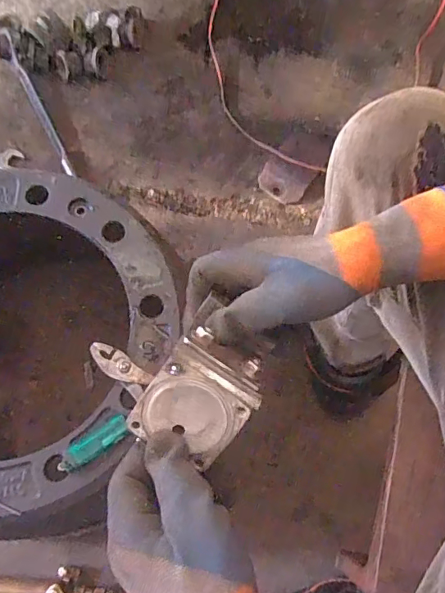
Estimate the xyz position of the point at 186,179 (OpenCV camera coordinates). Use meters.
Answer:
(-0.063, -0.202, 0.901)

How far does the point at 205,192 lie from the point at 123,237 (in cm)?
35.9

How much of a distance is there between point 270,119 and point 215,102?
0.358 feet

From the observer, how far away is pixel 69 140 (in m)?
0.914

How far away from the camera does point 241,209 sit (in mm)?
887

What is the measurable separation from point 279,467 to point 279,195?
473 mm

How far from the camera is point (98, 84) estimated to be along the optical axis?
95.8 centimetres

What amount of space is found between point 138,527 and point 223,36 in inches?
39.36

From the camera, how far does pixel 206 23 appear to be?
103.7 centimetres

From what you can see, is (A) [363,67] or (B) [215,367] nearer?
(B) [215,367]

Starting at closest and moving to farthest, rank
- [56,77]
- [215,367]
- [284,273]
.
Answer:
1. [215,367]
2. [284,273]
3. [56,77]

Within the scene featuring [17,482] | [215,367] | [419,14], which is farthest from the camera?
[419,14]

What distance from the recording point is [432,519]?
0.494 metres

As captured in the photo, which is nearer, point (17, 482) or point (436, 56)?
point (17, 482)

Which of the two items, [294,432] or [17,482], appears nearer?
[17,482]

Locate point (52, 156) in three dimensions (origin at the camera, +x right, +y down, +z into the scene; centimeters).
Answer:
(-30.1, -24.2, 90.5)

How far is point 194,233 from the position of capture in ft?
2.803

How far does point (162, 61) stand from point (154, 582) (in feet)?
3.133

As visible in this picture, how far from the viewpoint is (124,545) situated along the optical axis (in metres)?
0.242

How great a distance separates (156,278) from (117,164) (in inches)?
17.00

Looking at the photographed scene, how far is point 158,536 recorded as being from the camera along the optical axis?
0.803 feet

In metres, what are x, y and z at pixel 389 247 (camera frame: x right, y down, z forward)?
(0.112, -0.030, 0.326)

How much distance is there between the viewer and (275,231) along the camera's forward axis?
87.9cm
